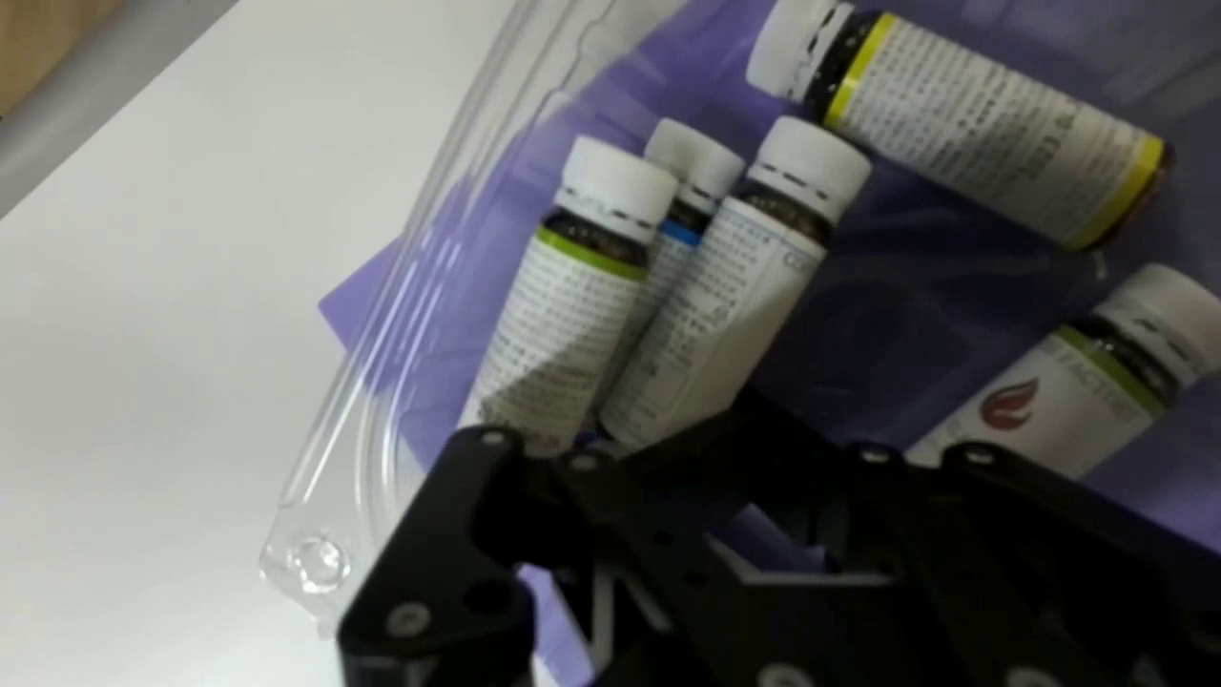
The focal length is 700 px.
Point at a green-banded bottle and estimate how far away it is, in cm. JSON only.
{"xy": [562, 315], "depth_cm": 13.0}
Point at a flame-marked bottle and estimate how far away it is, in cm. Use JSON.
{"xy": [1050, 410], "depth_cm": 12.7}
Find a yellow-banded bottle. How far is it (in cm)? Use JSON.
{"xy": [997, 134], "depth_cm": 12.4}
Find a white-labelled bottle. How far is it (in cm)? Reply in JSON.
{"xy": [726, 315], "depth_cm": 13.5}
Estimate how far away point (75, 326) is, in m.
0.227
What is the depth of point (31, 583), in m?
0.247
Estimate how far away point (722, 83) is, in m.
0.158
